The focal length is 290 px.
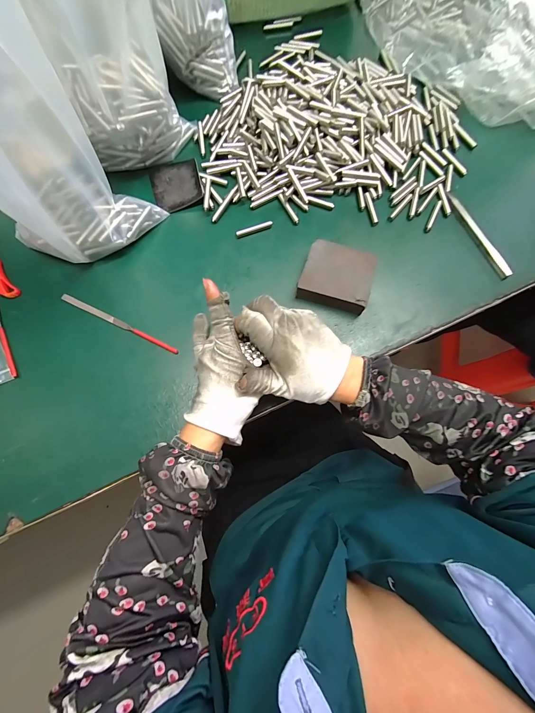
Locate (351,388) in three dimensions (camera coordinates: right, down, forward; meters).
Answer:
(0.081, 0.031, 0.286)

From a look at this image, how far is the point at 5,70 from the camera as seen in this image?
0.664 ft

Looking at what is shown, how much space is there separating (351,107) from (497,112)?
0.747 ft

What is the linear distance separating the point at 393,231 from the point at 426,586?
0.375 metres

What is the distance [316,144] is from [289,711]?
1.705 ft

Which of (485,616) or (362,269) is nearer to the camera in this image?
(485,616)

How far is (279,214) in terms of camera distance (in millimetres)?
388

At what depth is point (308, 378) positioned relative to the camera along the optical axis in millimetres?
275

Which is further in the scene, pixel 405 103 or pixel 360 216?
pixel 405 103

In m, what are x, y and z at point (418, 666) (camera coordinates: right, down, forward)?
(0.079, 0.163, 0.154)

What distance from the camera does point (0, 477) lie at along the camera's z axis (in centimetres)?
29.9

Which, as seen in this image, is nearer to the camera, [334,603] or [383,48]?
[334,603]

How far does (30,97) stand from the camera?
220 mm

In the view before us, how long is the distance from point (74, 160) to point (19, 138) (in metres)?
0.049

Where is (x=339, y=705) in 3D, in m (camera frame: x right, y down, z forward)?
(0.035, 0.172, 0.145)

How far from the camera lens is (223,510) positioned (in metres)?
0.556

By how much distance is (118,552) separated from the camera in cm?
23.6

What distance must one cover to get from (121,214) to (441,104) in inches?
19.29

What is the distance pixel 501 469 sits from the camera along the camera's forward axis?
25.0 cm

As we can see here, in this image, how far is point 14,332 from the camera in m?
0.341

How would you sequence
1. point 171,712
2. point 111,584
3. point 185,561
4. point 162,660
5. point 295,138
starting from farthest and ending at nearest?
point 295,138 → point 185,561 → point 111,584 → point 162,660 → point 171,712

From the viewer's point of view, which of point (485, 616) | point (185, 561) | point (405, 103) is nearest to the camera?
point (485, 616)

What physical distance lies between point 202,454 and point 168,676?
0.144 metres
